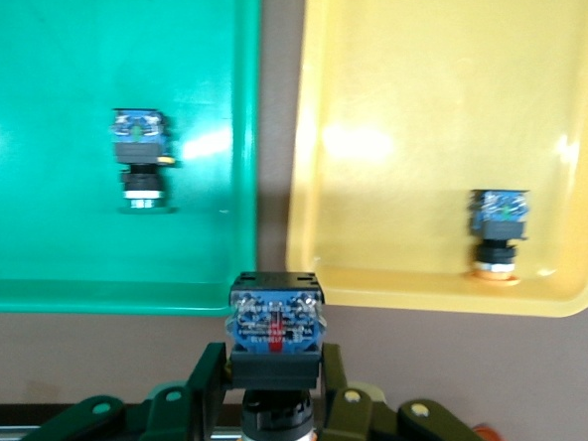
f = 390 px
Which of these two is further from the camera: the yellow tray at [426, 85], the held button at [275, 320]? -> yellow tray
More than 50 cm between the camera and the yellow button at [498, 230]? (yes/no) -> no
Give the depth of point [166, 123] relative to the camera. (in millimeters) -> 302
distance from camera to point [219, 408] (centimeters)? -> 14.8
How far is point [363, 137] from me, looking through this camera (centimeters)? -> 31.4
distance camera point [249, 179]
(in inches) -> 11.7
